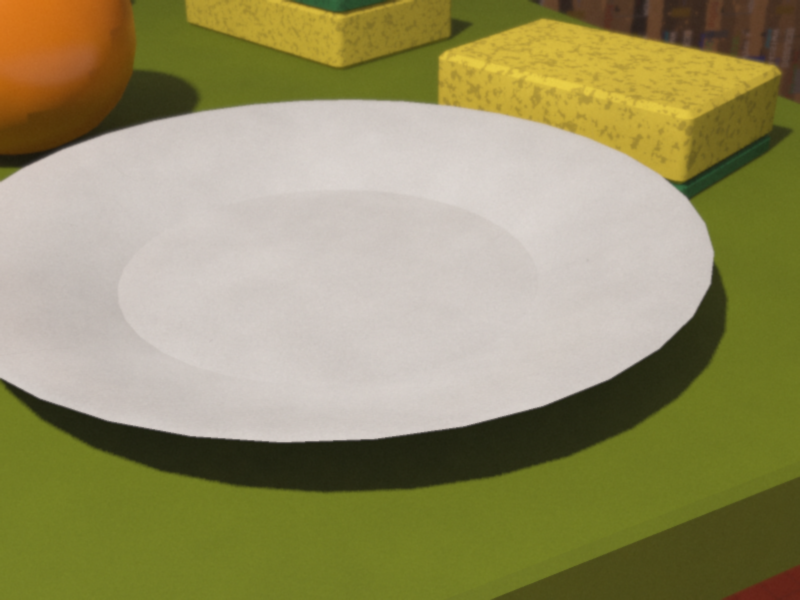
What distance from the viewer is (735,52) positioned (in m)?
2.839

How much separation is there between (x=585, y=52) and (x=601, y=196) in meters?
0.089

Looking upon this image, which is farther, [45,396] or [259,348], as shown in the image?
[259,348]

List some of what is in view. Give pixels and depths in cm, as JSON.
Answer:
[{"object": "plate", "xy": [337, 270], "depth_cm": 28.9}]

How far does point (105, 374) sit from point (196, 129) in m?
0.138

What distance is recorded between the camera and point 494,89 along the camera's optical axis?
1.199 feet

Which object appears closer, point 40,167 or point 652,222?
point 652,222

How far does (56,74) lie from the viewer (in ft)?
1.109

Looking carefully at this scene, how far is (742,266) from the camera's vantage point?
11.78 inches

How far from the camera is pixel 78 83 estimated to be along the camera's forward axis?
1.133 feet

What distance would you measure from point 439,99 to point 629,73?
6.7 cm

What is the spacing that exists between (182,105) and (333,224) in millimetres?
134

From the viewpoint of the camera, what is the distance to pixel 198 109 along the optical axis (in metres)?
0.415

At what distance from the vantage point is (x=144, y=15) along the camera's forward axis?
539 millimetres

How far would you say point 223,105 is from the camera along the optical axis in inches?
16.49

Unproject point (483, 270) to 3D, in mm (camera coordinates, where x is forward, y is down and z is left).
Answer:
(289, -8, -22)

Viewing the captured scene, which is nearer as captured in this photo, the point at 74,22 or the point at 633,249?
the point at 633,249

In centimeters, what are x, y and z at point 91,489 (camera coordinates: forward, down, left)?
(21.5, 3.7, 6.1)
